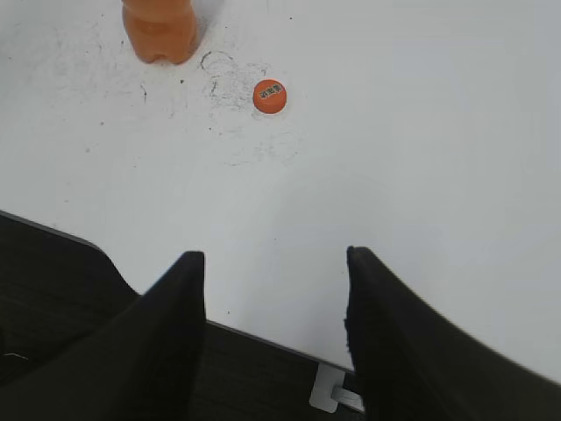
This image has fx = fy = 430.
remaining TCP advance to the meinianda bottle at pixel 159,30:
275 millimetres.
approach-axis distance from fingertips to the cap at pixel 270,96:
270 millimetres.
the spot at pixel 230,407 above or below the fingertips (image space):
Below.
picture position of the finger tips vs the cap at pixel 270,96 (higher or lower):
Lower.
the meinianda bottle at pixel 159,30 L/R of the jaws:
Left.
